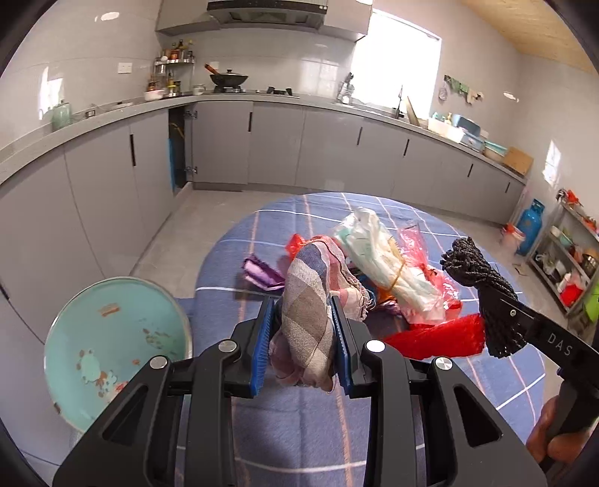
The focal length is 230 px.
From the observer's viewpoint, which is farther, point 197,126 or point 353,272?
point 197,126

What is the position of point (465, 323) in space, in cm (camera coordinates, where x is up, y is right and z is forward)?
(-6.1, 13.2, 14.1)

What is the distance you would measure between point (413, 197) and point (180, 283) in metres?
1.988

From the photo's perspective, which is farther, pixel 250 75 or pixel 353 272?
pixel 250 75

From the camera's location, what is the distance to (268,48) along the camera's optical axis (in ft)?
4.912

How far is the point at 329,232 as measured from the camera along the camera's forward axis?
385 millimetres

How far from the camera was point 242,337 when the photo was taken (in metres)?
0.087

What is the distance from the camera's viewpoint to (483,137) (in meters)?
1.938

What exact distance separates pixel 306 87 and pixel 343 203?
6.187ft

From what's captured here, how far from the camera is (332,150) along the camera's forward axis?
1.646 metres

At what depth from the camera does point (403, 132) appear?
5.096ft

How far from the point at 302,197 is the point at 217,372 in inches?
16.66

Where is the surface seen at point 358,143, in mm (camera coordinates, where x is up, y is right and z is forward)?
(790, 454, 1614)

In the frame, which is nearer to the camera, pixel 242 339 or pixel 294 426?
pixel 242 339

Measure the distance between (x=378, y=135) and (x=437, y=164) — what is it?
66.9cm

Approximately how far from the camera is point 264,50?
150.2 cm

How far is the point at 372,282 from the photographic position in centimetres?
23.7

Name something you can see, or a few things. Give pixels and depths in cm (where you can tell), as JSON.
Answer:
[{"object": "teal basin", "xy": [112, 348]}, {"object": "purple wrapper", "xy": [261, 275], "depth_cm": 24.3}, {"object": "white-green plastic bag", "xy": [385, 270], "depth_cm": 22.3}]
